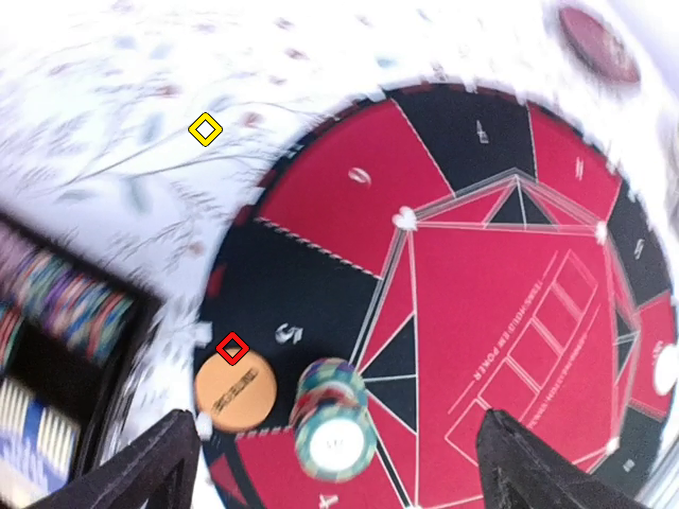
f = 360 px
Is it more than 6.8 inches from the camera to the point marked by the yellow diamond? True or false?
True.
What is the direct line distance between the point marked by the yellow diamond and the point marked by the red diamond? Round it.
About 6 inches.
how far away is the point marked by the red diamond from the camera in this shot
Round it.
About 8 inches.
